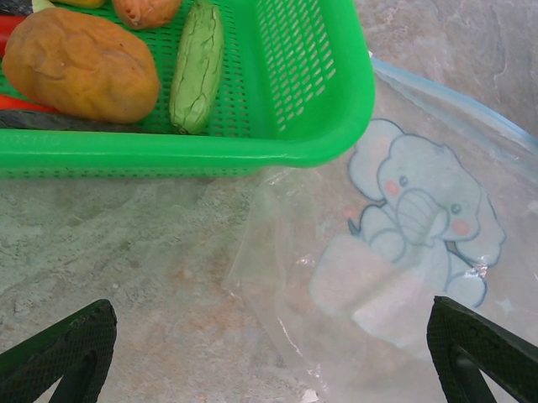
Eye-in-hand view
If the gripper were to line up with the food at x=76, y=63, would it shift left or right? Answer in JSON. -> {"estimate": "left"}
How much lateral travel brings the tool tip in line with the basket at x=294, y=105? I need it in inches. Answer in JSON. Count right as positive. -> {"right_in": 0.7}
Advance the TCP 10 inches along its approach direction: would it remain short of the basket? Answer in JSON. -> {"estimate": false}
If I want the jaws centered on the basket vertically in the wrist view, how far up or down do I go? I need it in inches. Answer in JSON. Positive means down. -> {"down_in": -1.0}
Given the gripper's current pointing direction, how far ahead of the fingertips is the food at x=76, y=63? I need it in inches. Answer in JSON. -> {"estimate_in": 4.9}
